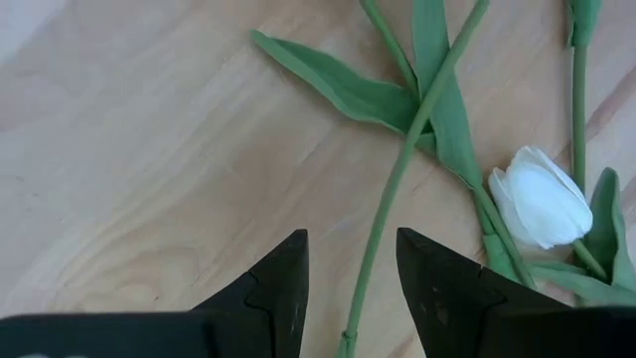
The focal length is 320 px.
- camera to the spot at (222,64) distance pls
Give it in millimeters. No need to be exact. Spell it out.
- one hundred sixteen millimetres
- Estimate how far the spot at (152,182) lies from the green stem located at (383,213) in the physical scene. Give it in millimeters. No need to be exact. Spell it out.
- eighty-nine millimetres
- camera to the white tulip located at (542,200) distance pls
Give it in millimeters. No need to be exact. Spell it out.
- one hundred twenty-nine millimetres
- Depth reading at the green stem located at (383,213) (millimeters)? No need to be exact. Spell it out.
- one hundred thirty-four millimetres
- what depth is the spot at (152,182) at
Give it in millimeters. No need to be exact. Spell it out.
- one hundred fifteen millimetres
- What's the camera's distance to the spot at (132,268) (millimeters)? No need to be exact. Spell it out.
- one hundred seventeen millimetres
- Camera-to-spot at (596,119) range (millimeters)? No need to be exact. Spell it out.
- one hundred sixty-one millimetres
